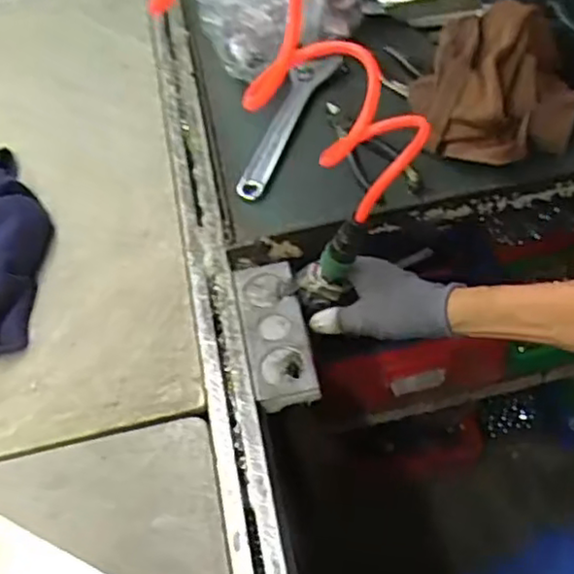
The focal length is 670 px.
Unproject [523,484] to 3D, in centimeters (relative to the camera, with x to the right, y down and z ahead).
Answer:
(46.8, 39.1, 124.1)

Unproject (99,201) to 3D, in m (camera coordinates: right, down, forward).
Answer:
(-0.193, -0.085, 0.779)

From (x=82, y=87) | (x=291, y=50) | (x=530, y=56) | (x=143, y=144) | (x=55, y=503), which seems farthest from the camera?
(x=82, y=87)

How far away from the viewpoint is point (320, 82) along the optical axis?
79.6 cm

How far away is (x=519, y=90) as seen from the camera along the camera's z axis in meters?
0.695

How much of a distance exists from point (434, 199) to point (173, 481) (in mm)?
375

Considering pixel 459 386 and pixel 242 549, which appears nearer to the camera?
pixel 242 549

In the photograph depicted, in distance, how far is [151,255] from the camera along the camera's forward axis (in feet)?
2.348

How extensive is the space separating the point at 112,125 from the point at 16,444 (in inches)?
16.07

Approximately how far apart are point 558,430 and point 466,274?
463 mm

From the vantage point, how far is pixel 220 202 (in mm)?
750

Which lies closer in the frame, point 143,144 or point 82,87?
point 143,144

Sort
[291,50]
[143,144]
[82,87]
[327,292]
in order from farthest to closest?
[82,87] > [143,144] > [327,292] > [291,50]

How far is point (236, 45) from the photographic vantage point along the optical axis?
2.714 ft

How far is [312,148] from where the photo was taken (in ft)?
2.532

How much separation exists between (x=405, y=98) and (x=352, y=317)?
309mm

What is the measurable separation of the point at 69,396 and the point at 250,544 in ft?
0.703

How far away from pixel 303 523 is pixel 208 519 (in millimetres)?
430

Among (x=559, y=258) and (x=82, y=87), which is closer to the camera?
(x=82, y=87)

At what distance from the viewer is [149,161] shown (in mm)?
798

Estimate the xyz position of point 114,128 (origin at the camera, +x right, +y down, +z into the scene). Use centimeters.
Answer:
(-19.0, -17.4, 84.9)

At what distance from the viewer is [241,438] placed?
570mm

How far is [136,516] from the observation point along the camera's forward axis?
0.532 metres
